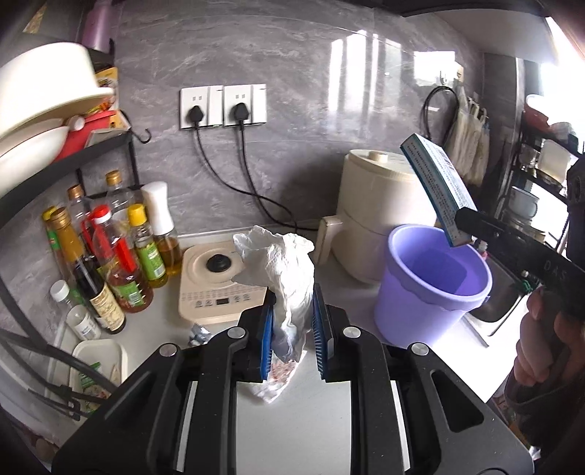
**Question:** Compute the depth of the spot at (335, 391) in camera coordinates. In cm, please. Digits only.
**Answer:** 27.0

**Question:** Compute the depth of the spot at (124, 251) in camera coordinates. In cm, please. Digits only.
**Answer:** 30.5

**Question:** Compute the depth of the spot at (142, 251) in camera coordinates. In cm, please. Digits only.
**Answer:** 37.3

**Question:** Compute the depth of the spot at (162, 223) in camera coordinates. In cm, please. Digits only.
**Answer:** 40.5

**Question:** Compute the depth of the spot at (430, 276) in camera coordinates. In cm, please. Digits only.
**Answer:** 39.6

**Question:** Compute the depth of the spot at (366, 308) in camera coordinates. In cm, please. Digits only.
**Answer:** 41.3

